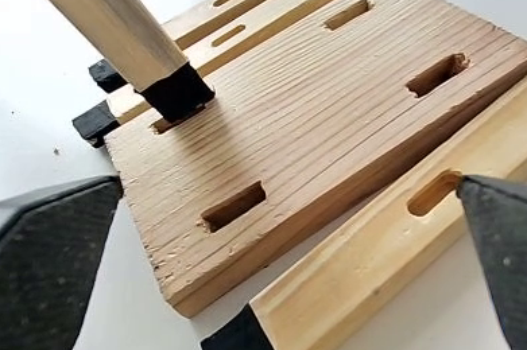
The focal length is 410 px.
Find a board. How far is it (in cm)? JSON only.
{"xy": [333, 107], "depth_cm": 23.4}
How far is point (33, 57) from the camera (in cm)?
39.1
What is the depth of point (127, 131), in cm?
26.5
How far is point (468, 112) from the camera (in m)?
0.218
